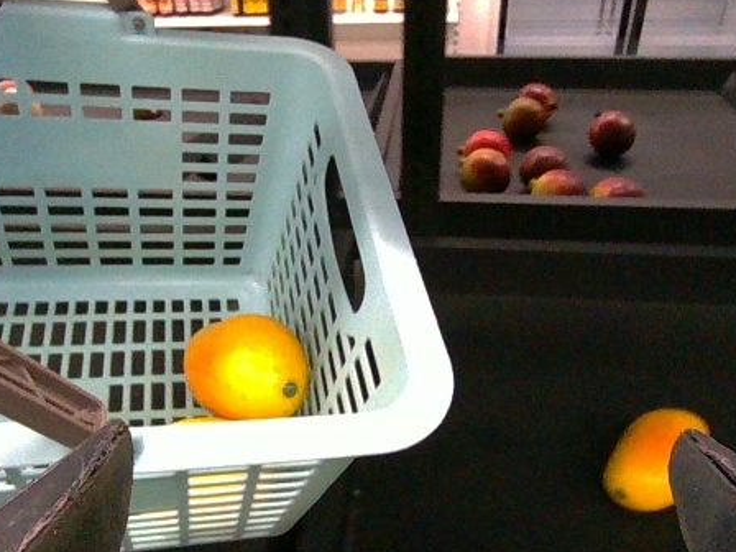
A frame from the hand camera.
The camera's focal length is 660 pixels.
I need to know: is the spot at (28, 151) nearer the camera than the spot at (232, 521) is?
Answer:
no
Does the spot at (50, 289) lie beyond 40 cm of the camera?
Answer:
yes
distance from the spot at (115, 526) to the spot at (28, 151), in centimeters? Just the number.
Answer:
39.3
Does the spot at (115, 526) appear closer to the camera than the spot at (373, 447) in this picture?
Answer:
yes
